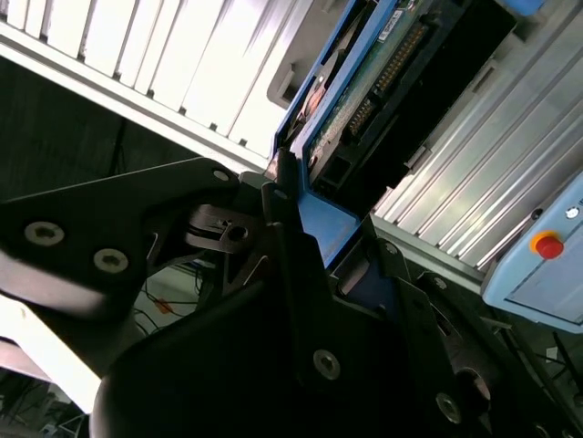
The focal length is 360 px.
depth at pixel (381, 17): 13.7 centimetres
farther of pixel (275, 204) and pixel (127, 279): Pixel (275, 204)
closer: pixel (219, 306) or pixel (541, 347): Pixel (219, 306)
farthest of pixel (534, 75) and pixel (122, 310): Pixel (534, 75)
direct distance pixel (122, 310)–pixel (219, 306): 1.9 centimetres
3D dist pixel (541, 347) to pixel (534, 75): 189.7 centimetres
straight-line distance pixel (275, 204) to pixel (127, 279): 5.1 centimetres
